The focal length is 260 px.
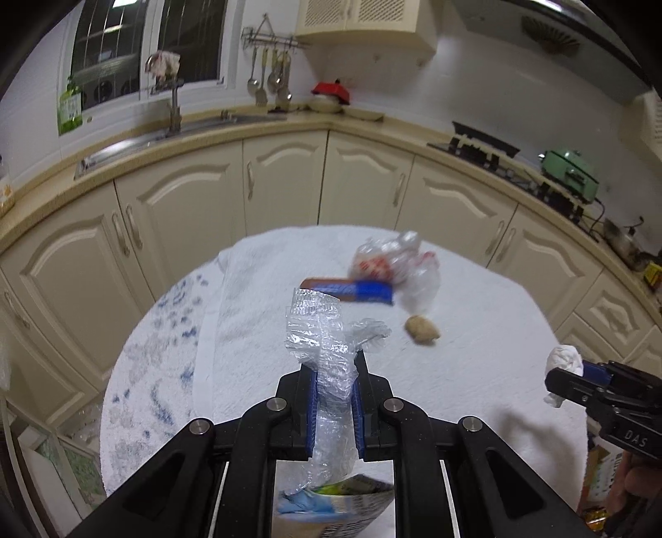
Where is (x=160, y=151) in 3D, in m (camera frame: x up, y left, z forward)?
(0.364, 0.449, 0.507)

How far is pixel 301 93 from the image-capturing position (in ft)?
4.198

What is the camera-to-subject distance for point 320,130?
92.1cm

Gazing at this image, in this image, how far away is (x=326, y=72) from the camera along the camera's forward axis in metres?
1.277

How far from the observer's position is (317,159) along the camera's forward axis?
100.5cm

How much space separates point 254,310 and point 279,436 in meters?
0.217

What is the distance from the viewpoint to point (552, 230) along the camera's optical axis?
2.006 feet

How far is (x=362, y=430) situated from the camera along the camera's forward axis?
0.237ft

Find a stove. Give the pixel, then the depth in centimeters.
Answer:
[476,143], 73.5 centimeters

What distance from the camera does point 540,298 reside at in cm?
73.9

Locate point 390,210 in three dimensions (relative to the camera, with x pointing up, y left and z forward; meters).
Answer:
(0.316, -0.229, 0.989)

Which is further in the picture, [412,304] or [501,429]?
[412,304]

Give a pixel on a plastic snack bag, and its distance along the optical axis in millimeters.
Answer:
(327, 344), 120 millimeters

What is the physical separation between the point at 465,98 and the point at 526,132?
0.357 m

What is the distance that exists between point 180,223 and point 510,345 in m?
0.837

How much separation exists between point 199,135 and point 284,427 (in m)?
0.830

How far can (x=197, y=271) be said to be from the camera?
0.311 metres

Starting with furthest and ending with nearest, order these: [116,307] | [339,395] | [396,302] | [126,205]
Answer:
[116,307], [126,205], [396,302], [339,395]

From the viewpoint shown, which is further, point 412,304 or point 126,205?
point 126,205
